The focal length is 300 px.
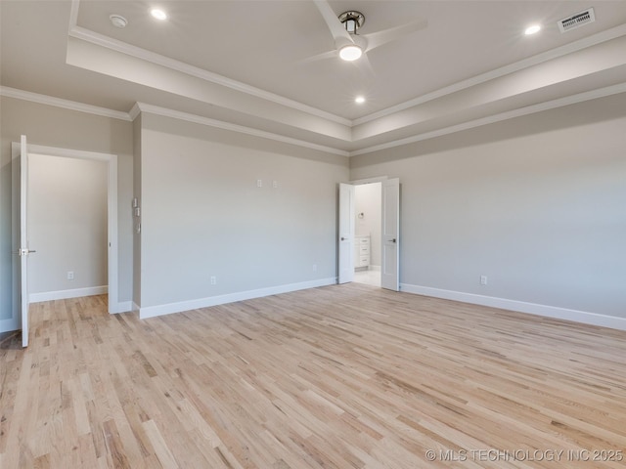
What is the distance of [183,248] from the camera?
4.37m

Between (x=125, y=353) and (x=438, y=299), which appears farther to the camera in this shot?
(x=438, y=299)

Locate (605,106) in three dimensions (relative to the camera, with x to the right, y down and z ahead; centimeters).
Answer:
(352, -153, 362)

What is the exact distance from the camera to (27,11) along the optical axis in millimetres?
2354

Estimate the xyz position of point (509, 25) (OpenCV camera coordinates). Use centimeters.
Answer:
(192, -204, 295)

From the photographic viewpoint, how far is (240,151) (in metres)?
4.95

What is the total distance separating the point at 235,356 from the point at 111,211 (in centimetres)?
287

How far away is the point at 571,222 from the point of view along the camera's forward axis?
388 cm

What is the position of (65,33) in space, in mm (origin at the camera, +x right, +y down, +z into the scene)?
(-2152, -1745, 2619)

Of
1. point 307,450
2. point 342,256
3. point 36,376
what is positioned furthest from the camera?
point 342,256

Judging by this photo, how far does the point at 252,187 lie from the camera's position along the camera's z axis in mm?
5109

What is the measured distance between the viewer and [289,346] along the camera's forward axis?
313 cm

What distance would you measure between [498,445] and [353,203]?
5313 millimetres

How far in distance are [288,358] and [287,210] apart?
3.18m

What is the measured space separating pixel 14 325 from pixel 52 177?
2.59 metres

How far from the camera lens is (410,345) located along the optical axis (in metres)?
3.14

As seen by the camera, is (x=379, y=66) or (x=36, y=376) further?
(x=379, y=66)

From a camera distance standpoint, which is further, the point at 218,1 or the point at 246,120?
the point at 246,120

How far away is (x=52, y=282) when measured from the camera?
502 cm

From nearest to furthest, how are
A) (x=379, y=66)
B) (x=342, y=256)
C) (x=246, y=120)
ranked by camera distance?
(x=379, y=66)
(x=246, y=120)
(x=342, y=256)

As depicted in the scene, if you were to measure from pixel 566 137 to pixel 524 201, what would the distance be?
3.02 feet

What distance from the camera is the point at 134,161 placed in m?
4.32

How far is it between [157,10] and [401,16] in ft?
7.28
